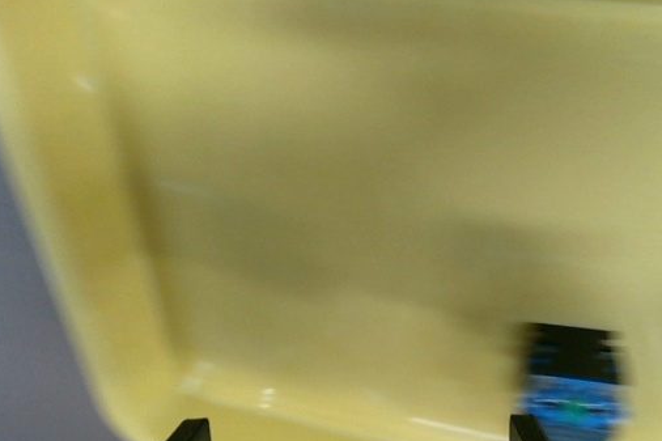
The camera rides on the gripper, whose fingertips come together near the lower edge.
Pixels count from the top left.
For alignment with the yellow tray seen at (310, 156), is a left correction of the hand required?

yes

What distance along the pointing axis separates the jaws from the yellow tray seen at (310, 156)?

around 3.5cm

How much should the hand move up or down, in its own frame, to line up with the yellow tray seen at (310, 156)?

up by 8.7cm

